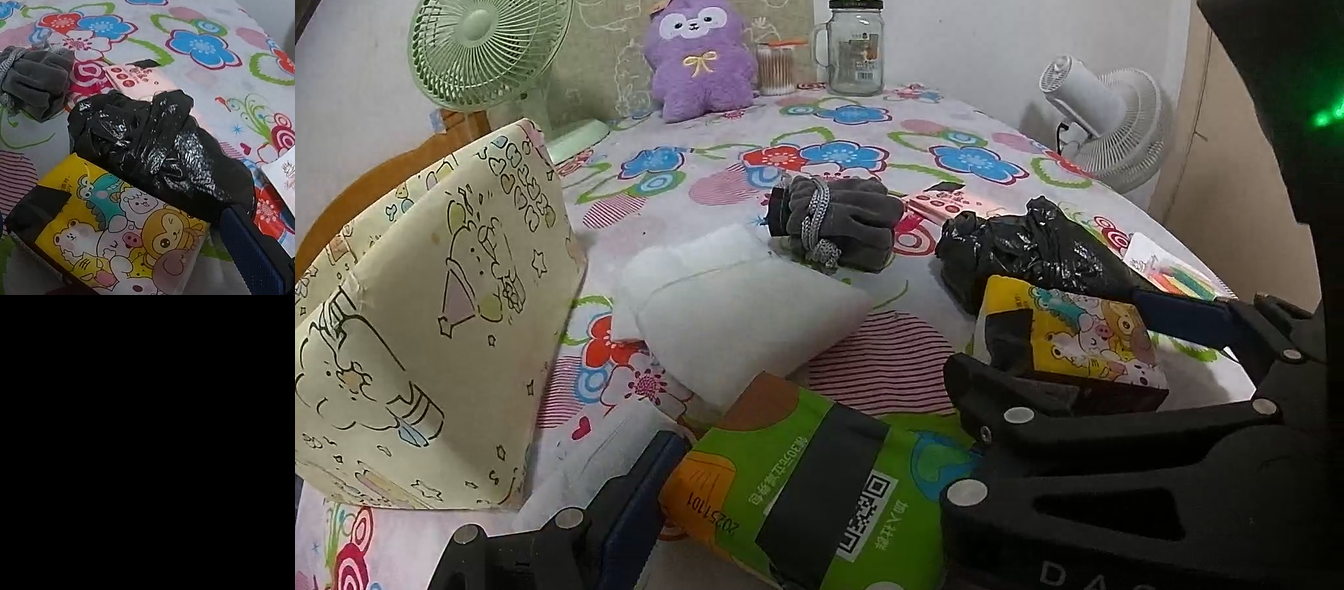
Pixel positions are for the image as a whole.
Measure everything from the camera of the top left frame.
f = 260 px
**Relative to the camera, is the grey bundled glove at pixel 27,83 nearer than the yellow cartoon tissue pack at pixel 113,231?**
No.

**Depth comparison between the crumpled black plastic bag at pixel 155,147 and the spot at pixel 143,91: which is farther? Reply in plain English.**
The spot at pixel 143,91 is the farther one.

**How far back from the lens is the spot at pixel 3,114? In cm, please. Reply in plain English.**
I'd say 16.1 cm.

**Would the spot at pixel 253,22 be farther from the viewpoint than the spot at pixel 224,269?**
Yes.

